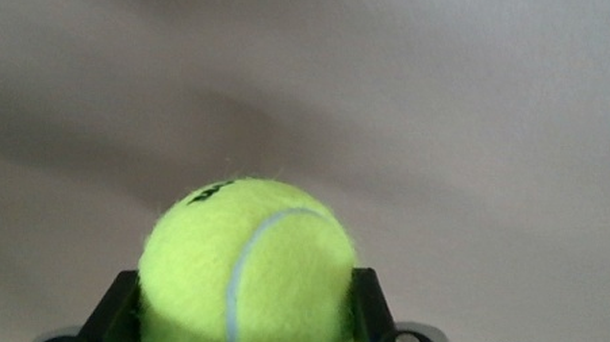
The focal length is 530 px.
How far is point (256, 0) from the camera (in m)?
0.212
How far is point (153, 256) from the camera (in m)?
0.138
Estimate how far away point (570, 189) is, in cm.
23.5
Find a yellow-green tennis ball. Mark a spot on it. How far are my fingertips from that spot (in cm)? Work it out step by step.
Where the fingertips would meet: pixel (247, 292), depth: about 16.4 cm
Yellow-green tennis ball: pixel (246, 265), depth: about 12.4 cm
Ahead = object depth - fingertip depth = 12.4 - 16.4 = -4.0 cm
Right of the fingertips: about 0.2 cm
Down from the fingertips: about -2.1 cm
Distance = sqrt(ahead^2 + right^2 + down^2) = sqrt((-4.0)^2 + 0.2^2 + (-2.1)^2) = 4.5 cm
